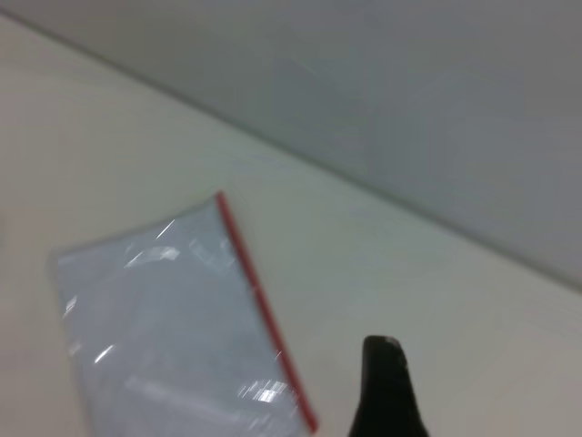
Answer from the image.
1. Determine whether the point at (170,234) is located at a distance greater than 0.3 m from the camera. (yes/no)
yes
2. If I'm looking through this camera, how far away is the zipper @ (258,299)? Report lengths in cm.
Looks like 69.1 cm.
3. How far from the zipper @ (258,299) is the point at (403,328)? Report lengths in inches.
Around 7.2 in, point to point.
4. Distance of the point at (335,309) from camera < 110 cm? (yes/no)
yes
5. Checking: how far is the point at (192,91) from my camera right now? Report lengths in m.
0.815 m, roughly.
